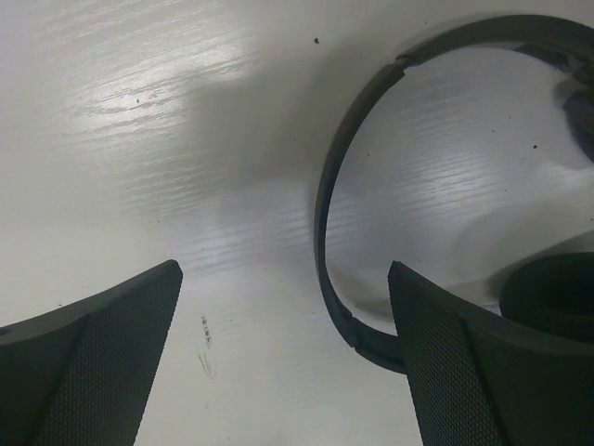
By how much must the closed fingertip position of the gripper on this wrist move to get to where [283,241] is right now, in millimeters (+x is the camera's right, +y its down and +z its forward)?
(-1, -9, 37)

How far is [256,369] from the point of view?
0.229 meters

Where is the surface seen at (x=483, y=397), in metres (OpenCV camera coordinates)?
(0.037, 0.034, 0.073)

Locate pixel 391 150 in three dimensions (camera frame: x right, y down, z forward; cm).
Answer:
(4.3, -3.5, 16.8)

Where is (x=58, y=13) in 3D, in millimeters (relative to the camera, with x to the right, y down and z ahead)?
(-90, -80, 136)

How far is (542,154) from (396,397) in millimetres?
176

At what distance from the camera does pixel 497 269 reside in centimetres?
20.3

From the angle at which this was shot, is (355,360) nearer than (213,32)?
No

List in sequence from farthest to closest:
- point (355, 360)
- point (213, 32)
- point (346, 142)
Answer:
point (355, 360), point (346, 142), point (213, 32)

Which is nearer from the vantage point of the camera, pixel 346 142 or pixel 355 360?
pixel 346 142

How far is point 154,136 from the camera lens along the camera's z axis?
0.521 ft

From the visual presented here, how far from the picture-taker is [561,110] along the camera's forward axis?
0.163 m

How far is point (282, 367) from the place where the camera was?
0.752 feet

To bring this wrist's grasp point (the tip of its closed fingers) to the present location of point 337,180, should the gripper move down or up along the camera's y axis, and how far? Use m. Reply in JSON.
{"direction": "up", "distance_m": 0.038}

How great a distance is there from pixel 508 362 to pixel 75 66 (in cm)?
17.4

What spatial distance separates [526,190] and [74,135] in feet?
0.701

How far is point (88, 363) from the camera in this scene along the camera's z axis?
3.31 inches

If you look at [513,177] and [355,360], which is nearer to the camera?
[513,177]

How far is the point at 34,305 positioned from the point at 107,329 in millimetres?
143

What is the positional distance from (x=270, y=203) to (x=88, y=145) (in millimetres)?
84

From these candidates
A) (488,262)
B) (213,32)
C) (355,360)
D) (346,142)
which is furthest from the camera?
(355,360)

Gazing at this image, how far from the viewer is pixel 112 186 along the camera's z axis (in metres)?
0.168

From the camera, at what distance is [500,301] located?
0.681 ft

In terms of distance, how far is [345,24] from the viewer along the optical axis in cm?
14.3

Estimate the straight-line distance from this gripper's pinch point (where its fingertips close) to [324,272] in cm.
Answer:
4.8

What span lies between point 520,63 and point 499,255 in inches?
3.85

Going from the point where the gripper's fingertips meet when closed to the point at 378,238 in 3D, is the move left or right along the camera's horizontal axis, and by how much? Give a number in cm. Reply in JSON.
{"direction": "right", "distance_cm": 4.8}
